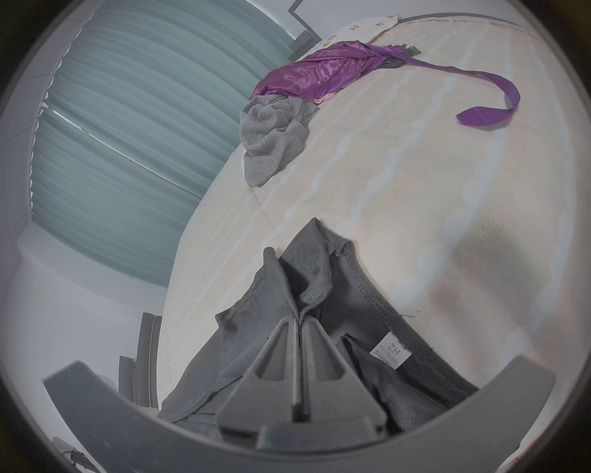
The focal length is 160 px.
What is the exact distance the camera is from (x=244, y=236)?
10.75 inches

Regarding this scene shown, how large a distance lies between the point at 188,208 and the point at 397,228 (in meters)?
1.821

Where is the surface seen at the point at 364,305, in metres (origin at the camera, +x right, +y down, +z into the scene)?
(0.046, 0.045, 0.095)

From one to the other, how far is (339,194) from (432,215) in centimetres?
9.1

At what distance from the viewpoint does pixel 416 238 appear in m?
0.094

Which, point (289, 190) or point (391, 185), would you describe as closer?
point (391, 185)

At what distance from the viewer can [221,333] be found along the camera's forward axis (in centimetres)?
18.1

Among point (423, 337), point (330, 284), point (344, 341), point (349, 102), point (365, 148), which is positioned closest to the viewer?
point (423, 337)

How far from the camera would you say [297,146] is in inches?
9.81

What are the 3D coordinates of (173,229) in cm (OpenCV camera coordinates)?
(-136.8, -8.3, 152.1)

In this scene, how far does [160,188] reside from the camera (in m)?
1.224

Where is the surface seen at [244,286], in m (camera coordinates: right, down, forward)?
(-0.070, 0.069, 0.211)

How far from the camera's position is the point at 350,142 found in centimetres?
17.7

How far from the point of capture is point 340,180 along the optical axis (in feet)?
0.542

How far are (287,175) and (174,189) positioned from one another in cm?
160.2

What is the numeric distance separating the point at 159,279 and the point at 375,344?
271.6 centimetres

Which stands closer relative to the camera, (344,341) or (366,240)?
(344,341)

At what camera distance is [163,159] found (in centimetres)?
108.8

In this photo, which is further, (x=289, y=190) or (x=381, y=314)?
(x=289, y=190)

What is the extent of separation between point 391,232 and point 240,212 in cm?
30.2

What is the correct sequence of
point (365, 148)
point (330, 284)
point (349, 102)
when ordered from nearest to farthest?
point (330, 284), point (365, 148), point (349, 102)

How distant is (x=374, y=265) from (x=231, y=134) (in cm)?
155.8

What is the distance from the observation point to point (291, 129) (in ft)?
0.790
